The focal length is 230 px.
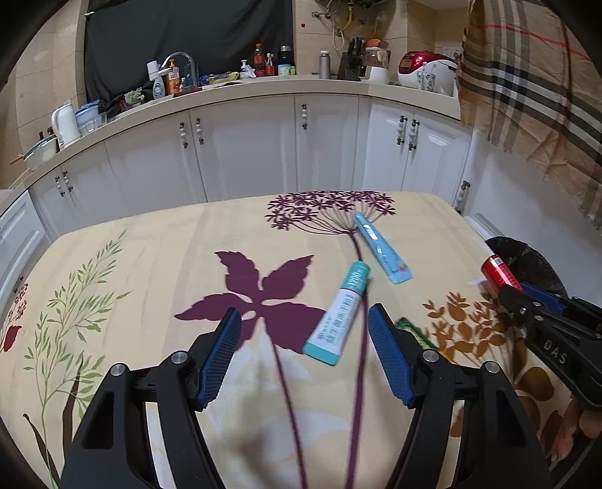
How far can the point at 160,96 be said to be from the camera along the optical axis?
99.5cm

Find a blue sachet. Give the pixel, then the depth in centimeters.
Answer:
[380, 246], 21.3 centimeters

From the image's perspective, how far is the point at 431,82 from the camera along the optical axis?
0.622 m

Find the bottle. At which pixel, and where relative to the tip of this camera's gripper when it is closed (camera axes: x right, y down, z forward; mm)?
(500, 273), offset (176, -16, 19)

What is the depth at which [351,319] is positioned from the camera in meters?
0.163

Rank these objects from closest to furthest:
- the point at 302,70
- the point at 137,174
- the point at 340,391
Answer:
1. the point at 340,391
2. the point at 137,174
3. the point at 302,70

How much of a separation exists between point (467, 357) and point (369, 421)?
92 millimetres

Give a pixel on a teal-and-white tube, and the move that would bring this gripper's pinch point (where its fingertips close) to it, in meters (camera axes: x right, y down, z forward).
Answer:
(341, 314), offset (0.027, 0.010, 0.031)

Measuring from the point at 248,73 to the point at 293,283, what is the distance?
4.862 ft

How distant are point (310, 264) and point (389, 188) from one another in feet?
2.827

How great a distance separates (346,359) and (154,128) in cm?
104.2

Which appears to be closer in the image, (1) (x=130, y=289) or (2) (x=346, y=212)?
(1) (x=130, y=289)

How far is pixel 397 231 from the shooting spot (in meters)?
0.247

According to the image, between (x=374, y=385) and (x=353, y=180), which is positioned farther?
(x=353, y=180)

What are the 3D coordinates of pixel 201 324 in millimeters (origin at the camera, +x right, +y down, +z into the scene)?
(-82, 57, 165)

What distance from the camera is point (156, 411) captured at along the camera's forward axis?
0.349 feet

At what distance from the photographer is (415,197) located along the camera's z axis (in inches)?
12.12

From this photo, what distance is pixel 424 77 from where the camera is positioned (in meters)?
0.620

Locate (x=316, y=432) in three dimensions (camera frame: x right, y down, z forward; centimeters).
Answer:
(0.8, 10.8, 10.7)

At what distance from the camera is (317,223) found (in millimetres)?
257
